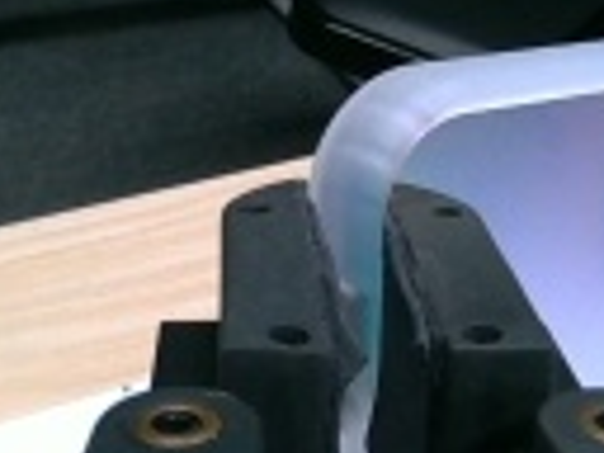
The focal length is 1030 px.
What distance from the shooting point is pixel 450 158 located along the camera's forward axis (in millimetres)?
147

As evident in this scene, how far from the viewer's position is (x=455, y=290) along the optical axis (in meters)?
0.091

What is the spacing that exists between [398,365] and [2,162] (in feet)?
4.573

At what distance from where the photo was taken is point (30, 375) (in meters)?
0.278

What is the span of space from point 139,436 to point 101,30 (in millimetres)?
1739

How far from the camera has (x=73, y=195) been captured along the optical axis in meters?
1.383

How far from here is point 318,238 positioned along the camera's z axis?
0.108m

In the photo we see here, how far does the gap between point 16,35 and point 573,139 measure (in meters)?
1.648

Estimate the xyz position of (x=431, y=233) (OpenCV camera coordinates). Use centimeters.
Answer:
(1.3, 0.1, 10.3)

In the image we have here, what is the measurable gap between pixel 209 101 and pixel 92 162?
9.84 inches

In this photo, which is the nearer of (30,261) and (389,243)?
(389,243)

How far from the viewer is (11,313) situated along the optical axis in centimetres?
29.7

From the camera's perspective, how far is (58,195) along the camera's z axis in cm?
137.9

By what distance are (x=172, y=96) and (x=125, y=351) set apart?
135.8 centimetres

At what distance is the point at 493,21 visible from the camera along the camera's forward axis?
3.077 feet

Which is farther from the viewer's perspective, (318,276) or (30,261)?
(30,261)

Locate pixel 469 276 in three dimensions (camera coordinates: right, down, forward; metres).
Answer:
(0.015, 0.005, 0.094)

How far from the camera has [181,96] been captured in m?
1.620

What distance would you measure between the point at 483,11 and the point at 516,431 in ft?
2.979

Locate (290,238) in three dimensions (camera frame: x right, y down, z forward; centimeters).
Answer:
(-0.1, 0.1, 10.4)
